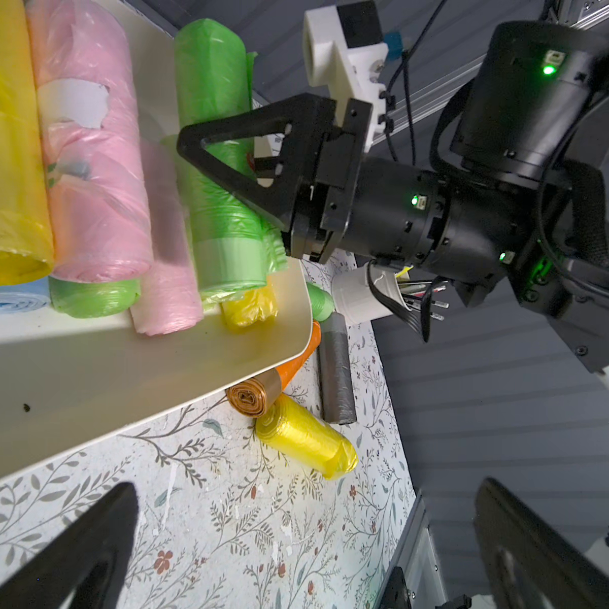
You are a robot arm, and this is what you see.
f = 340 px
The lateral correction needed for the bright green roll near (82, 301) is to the left.
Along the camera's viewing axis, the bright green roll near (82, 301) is 0.201 meters out.
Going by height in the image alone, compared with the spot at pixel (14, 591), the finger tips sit higher.
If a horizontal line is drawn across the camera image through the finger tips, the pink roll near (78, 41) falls above it.
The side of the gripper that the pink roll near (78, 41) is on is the left.
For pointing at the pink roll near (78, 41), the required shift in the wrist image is up.
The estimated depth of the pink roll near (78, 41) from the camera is 0.168 meters.
